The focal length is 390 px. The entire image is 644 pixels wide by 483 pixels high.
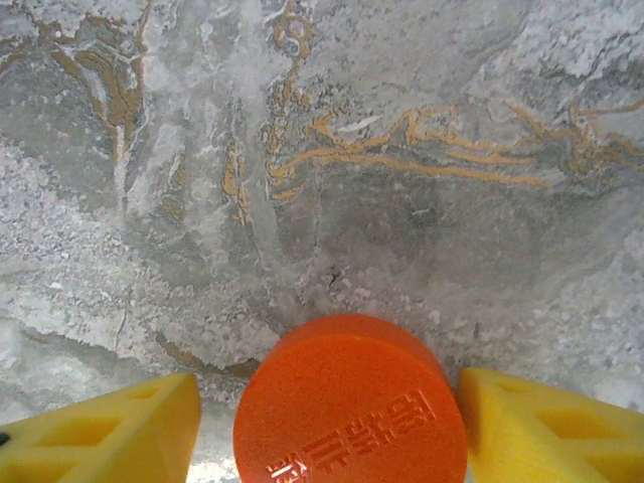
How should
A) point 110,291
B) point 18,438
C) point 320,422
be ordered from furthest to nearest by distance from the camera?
point 110,291 > point 320,422 > point 18,438

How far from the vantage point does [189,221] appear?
10.4 centimetres

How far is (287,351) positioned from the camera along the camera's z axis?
0.08 m

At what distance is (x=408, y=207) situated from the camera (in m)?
0.10

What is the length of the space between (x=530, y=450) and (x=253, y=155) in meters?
0.09

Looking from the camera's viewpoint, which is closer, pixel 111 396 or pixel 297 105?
pixel 111 396

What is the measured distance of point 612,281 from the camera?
0.09 metres

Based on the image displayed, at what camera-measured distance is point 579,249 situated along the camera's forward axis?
3.63 inches

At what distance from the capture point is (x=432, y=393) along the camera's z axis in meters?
0.08

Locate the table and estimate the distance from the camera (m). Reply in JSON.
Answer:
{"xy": [302, 152], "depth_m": 0.099}

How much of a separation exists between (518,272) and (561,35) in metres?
0.06

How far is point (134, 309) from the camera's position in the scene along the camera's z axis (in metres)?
0.11

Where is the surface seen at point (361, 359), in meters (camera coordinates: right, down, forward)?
(0.008, 0.025, 0.083)

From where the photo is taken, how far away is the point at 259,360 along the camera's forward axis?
10.4cm

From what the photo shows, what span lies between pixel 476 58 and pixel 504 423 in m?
0.08

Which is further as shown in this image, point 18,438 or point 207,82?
point 207,82

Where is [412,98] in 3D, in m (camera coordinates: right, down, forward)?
(0.021, -0.035, 0.095)

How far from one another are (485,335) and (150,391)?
0.08 m
